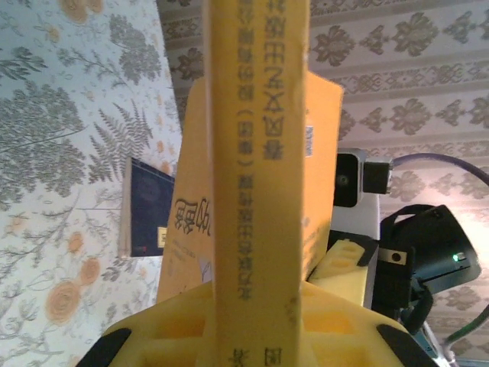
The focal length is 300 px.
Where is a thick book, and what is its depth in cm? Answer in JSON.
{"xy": [148, 186], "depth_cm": 42.8}
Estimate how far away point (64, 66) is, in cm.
29.8
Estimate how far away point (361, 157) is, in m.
0.210
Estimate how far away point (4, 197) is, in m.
0.233
